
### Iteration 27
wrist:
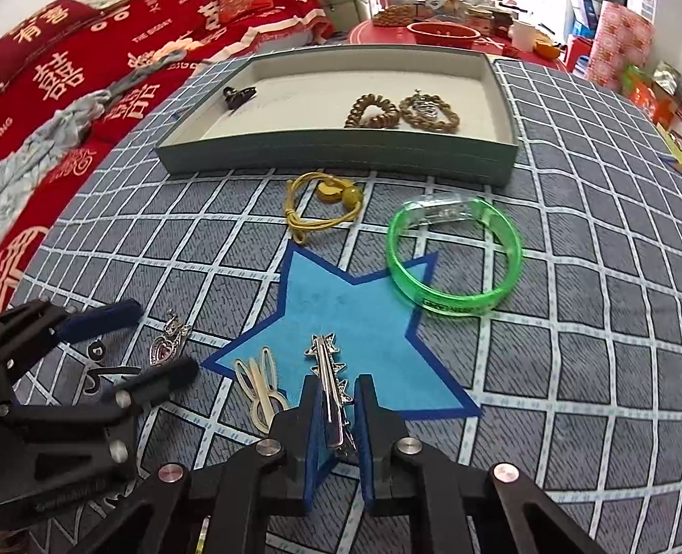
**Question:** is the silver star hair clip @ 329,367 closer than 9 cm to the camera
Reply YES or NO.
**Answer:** NO

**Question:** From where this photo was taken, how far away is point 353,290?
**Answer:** 16.4 cm

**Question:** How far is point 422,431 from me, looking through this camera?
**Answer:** 12.1 cm

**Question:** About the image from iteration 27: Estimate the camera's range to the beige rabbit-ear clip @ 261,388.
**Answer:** 14.0 cm

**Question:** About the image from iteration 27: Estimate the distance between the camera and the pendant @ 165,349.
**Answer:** 15.8 cm


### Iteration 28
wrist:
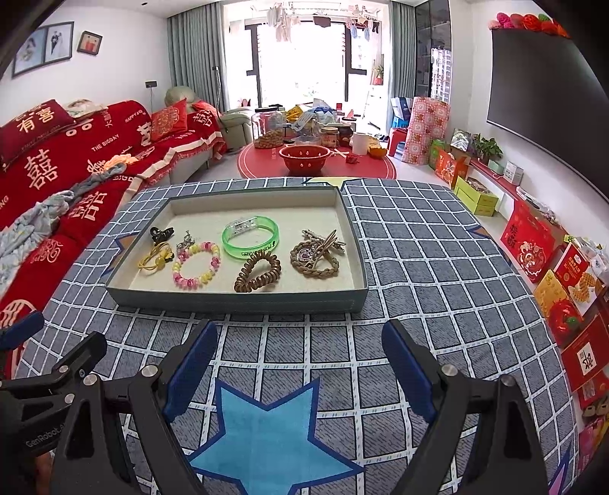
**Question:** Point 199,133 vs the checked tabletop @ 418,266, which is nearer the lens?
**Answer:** the checked tabletop @ 418,266

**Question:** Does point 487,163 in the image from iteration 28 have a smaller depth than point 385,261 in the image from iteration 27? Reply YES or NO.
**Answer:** NO

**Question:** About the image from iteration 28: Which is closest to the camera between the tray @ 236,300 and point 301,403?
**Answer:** point 301,403

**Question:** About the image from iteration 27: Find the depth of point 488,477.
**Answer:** 5.9 cm

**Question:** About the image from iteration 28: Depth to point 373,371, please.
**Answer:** 17.4 cm

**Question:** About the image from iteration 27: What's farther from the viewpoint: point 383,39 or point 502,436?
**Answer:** point 383,39

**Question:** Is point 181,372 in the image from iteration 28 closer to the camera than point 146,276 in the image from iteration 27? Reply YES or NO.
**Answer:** YES

